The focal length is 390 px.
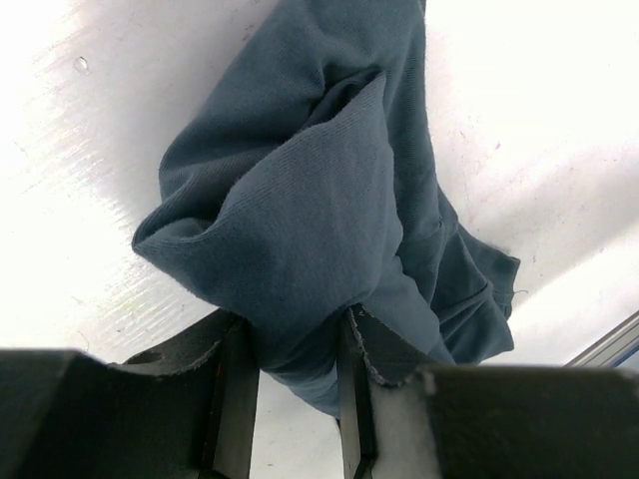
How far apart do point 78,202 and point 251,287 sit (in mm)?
70

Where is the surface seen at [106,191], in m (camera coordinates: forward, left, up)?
(0.133, 0.072, 0.017)

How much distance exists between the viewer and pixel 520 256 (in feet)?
0.831

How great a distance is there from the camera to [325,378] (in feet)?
0.474

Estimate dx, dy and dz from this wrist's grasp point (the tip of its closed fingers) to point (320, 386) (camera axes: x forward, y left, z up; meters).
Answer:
(0.003, -0.007, -0.039)

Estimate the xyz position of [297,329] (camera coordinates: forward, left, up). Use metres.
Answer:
(0.122, 0.007, -0.027)

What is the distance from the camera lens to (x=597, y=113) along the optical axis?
0.703 ft

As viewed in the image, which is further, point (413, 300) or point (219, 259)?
point (413, 300)

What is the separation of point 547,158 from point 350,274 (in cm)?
16.0

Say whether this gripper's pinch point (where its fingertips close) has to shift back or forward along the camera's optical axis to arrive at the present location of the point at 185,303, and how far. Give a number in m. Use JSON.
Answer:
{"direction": "forward", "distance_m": 0.019}

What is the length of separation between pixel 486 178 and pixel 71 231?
0.624 feet

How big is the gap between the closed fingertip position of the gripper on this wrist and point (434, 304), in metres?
0.105

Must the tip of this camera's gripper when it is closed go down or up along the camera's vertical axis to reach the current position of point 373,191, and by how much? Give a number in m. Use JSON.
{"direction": "up", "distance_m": 0.034}

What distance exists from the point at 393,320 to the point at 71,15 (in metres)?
0.153

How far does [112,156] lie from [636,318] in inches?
18.86

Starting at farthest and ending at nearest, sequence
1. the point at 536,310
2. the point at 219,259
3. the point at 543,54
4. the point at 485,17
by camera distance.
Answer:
the point at 536,310
the point at 543,54
the point at 485,17
the point at 219,259

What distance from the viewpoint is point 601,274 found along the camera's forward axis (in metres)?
0.312

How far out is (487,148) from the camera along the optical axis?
19.4 centimetres

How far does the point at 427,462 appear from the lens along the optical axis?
0.031 metres

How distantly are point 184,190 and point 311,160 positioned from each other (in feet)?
0.141

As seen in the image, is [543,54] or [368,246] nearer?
[368,246]

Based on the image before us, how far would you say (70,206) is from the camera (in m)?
0.131

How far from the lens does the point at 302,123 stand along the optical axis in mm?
136

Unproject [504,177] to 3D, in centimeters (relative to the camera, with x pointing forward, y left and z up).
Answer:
(21.0, -10.1, 3.5)

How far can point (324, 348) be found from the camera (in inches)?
5.24

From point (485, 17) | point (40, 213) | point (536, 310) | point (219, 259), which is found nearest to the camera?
point (219, 259)

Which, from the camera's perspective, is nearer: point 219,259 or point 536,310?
point 219,259
